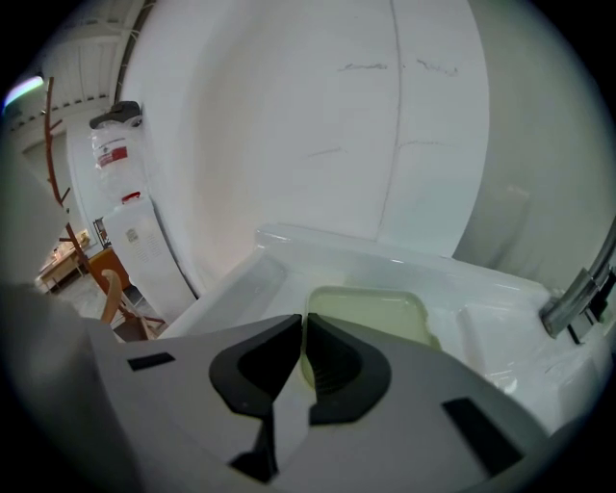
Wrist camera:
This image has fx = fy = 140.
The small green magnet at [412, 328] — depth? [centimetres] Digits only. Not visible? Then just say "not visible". not visible
By what amount is the smooth white sink at [289, 248] deeper than the spot at [415, 247]? [centimetres] Digits only. Not visible? Then just say "not visible". 4.7
